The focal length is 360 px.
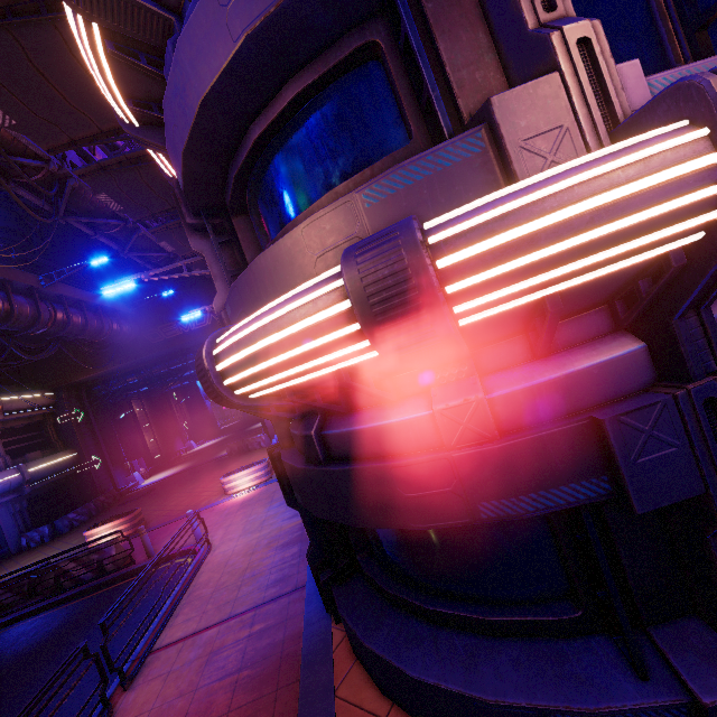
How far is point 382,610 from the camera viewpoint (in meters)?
4.72

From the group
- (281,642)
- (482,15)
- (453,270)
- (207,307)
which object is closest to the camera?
(453,270)

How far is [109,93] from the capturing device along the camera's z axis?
516cm

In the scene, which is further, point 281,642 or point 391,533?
point 281,642

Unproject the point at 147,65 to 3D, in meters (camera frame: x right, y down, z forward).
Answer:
(-2.67, -3.71, 4.54)

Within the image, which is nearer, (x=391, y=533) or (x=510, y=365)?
(x=510, y=365)

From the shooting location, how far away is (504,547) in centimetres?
373

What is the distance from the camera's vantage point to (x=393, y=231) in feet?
7.37

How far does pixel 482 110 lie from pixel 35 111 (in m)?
12.0

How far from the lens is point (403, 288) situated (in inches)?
86.1

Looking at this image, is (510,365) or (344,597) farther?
(344,597)

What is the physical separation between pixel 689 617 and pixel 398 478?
278 cm

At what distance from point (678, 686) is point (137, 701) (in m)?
7.39

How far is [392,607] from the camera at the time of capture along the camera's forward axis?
4656 mm

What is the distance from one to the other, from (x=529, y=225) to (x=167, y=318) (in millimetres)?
29440

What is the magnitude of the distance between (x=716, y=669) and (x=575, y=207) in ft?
12.1

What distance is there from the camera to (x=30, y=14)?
716cm

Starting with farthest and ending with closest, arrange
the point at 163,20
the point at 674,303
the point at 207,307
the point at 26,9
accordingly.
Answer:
the point at 207,307, the point at 26,9, the point at 163,20, the point at 674,303

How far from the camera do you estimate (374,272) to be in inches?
88.2

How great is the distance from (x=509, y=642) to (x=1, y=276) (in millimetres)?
21335

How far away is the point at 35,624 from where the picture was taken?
10.6 m

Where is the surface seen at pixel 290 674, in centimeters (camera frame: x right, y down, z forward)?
(-99, 460, 521)

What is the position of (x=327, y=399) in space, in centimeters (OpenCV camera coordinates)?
(-36, 47, 414)
